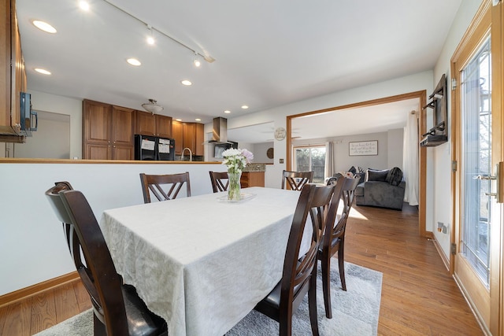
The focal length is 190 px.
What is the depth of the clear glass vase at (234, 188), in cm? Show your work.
Edge pixels: (234, 172), (234, 201)
Real size: about 22.3 cm
Size in the image = 201 - 172 = 29 px
Depth = focal length * real size / size in the image = 190 * 22.3 / 29 = 146.1 cm
